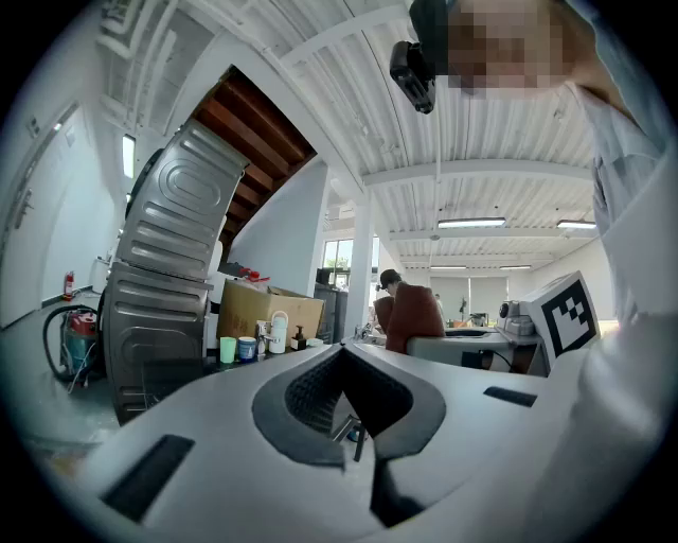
Ranking the point at [224, 230] and the point at [291, 381] by depth, the farther comes out as the point at [224, 230].
Measured from the camera, the point at [388, 381] is 6.7 centimetres away.
Depth comparison of the point at [321, 165] and the point at [216, 199]: the farther is the point at [321, 165].
In the real scene, the point at [224, 230] and the point at [380, 363] are separated by 264.8 centimetres, point to point.
Of the two, the point at [380, 363] and the point at [448, 279], the farther is the point at [448, 279].
Between the point at [448, 279] and the point at [388, 381], the distance is 500.9 centimetres.
